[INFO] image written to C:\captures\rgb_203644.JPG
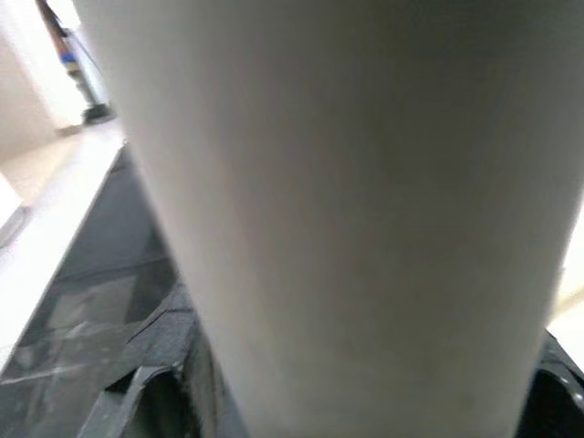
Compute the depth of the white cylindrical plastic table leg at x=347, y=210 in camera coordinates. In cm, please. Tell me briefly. Close to 6.5 centimeters.
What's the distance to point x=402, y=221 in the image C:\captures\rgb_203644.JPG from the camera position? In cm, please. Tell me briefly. I'd estimate 6.5 centimeters.
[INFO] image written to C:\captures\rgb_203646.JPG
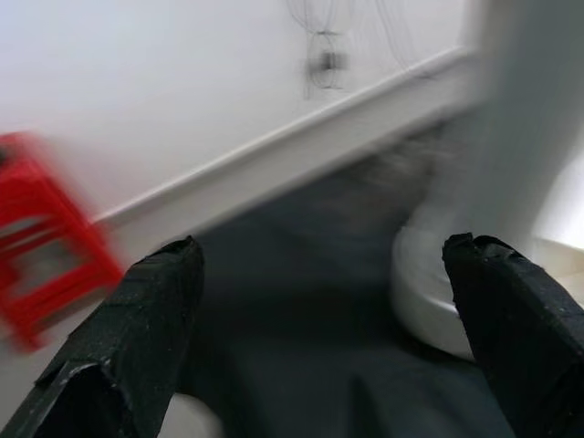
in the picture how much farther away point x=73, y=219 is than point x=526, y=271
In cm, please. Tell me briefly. 84.9 centimeters more distance.
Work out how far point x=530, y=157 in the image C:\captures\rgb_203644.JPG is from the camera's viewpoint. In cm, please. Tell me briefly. Around 6.3 centimeters.
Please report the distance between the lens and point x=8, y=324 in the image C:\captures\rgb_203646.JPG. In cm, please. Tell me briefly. It's 89.2 centimeters away.
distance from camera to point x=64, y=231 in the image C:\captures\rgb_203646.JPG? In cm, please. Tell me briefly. Roughly 91.5 centimeters.
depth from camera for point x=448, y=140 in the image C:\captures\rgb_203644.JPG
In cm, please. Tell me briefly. The depth is 6.1 centimeters.
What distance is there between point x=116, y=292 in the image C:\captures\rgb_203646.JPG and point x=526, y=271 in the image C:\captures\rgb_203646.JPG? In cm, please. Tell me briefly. I'd say 8.3 centimeters.
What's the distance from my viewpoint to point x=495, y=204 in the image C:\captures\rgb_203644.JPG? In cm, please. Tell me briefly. It's about 6.5 centimeters away.
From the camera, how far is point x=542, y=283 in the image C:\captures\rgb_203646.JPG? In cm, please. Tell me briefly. 7.1 centimeters, roughly.
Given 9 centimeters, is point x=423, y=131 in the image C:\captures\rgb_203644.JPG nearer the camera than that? yes
